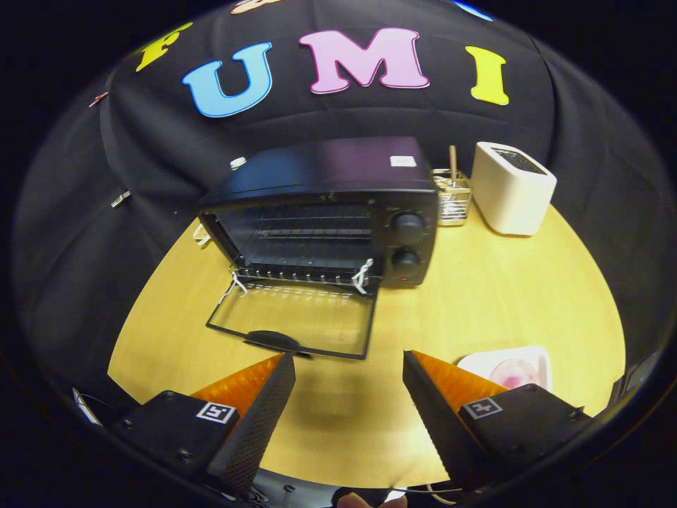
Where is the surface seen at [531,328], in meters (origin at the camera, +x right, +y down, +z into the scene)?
(0.284, 0.123, 0.235)

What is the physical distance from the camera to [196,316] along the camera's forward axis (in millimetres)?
373

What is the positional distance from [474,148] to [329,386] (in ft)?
2.868

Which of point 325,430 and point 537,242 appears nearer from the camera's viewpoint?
point 325,430

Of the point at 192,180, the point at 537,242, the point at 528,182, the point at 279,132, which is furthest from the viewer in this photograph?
the point at 192,180

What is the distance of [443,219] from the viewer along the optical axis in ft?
1.427

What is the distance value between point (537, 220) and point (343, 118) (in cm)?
62.0

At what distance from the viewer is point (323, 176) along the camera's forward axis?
0.879 ft

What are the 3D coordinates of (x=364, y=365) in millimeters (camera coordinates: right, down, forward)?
(34, 170, 273)

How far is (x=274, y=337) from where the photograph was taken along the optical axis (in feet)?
0.931

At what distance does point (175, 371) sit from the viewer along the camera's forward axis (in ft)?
0.935

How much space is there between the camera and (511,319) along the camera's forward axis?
25.7cm

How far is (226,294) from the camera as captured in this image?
0.404m

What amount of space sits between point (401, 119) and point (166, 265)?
85.8 centimetres

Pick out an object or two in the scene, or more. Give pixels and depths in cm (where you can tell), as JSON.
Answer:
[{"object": "black toaster oven", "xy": [329, 204]}, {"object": "white plate", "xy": [482, 363], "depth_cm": 22.7}, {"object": "yellow table", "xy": [513, 296], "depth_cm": 28.3}, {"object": "small wire basket", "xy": [453, 194]}, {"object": "white toaster", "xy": [513, 186], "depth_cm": 31.3}]

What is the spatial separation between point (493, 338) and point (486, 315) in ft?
0.138

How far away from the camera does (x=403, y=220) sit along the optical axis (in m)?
0.235

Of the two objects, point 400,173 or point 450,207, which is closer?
point 400,173
